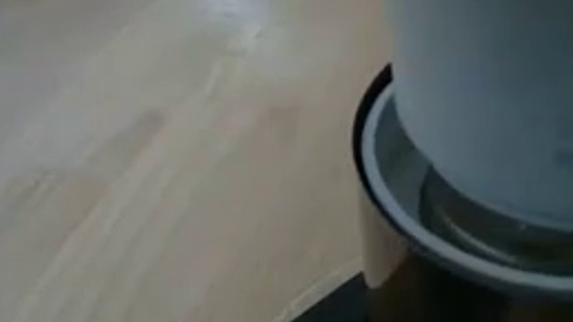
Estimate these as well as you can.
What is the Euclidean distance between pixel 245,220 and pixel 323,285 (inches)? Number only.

1.2

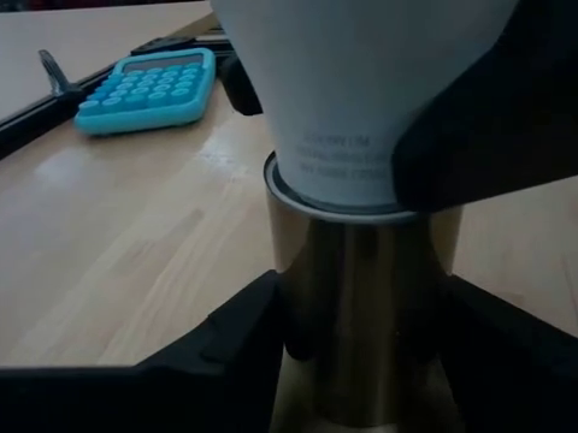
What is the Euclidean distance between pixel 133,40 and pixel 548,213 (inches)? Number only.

24.3

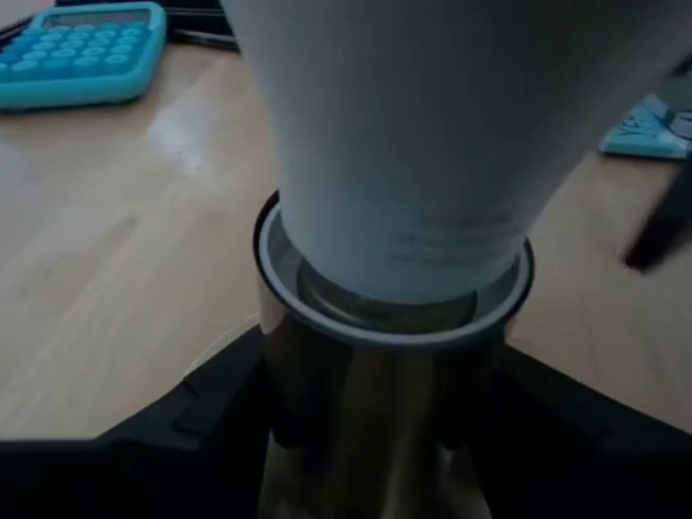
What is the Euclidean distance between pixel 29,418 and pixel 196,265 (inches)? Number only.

3.1

